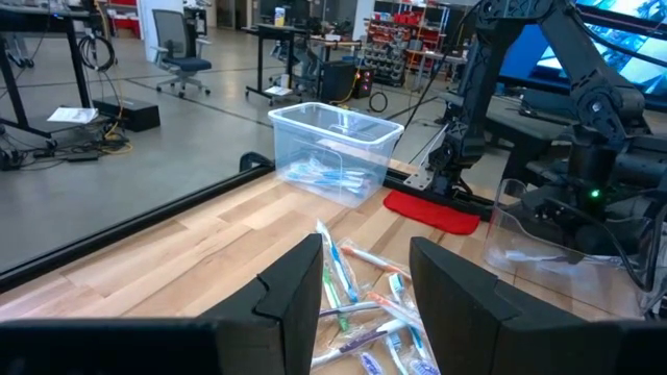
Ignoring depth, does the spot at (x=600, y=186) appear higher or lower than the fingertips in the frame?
higher
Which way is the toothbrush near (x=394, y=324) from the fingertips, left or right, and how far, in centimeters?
6 cm right
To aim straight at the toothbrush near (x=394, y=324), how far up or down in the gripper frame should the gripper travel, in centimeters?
24 cm down
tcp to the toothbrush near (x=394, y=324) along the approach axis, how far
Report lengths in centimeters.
23 cm
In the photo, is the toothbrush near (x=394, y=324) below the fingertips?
yes
